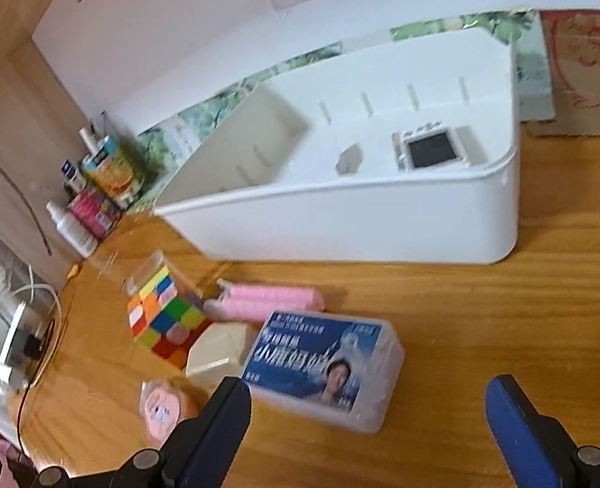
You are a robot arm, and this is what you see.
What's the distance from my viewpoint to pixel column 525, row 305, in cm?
18.9 cm
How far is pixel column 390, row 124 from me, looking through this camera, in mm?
401 mm
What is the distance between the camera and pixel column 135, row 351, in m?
0.358 m
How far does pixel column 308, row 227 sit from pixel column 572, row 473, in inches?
8.9 in
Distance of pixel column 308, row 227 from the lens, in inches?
10.4 in
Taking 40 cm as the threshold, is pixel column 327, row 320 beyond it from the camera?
no
